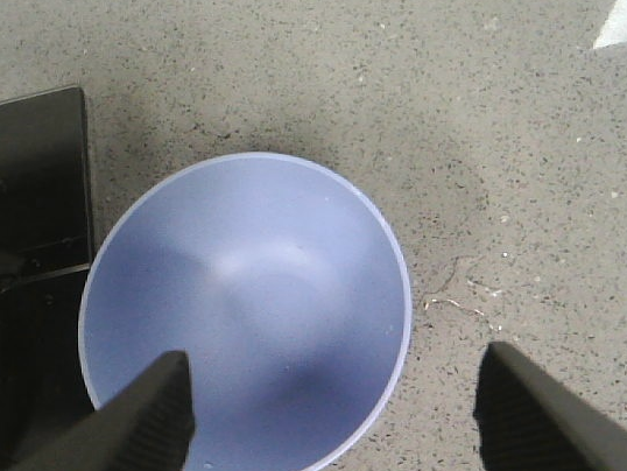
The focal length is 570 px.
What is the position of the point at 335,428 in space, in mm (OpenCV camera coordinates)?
(10, 88, 261)

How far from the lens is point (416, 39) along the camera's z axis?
1.224 ft

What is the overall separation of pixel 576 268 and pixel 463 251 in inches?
2.42

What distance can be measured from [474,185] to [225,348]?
17.1 centimetres

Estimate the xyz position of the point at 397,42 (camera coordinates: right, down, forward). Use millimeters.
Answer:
(56, -127, 374)

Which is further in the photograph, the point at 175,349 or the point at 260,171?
the point at 175,349

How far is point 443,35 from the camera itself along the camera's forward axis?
1.218 ft

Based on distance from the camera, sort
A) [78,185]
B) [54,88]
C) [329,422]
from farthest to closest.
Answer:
1. [54,88]
2. [78,185]
3. [329,422]

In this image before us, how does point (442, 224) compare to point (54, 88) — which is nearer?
point (442, 224)

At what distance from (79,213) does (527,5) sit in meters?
0.316

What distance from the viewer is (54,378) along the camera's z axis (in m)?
0.332

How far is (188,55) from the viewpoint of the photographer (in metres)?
0.396

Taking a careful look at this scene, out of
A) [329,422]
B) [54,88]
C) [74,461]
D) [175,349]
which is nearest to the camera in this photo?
[74,461]

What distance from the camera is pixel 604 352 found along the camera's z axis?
0.295m

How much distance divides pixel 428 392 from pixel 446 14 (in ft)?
0.796

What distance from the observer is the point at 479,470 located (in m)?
0.287

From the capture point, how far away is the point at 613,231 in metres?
0.314

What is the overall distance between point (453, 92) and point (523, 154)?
5.9 centimetres

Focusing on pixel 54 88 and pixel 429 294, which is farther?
pixel 54 88

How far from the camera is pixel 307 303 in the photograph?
32.0cm

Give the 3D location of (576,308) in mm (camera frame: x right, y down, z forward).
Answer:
(142, 39, 304)

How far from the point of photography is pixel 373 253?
0.281 m

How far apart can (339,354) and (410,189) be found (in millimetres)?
107
